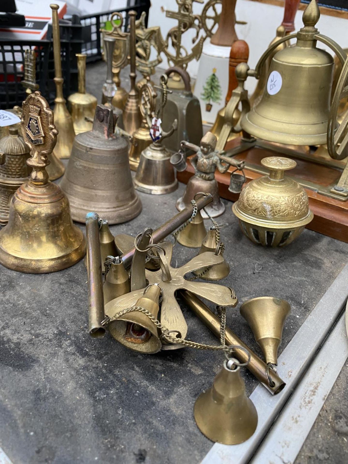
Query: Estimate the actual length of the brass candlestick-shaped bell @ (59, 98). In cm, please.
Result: 17.0cm.
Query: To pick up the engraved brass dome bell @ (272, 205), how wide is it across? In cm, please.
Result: 7.8cm.
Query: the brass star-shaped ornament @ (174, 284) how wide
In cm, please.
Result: 9.6cm.
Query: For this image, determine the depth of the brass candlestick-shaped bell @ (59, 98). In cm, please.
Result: 72.0cm.
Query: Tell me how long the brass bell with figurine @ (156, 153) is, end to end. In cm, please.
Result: 12.3cm.
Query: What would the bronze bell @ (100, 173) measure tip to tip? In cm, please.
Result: 11.0cm.
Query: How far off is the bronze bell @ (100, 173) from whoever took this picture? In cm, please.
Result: 60.3cm.
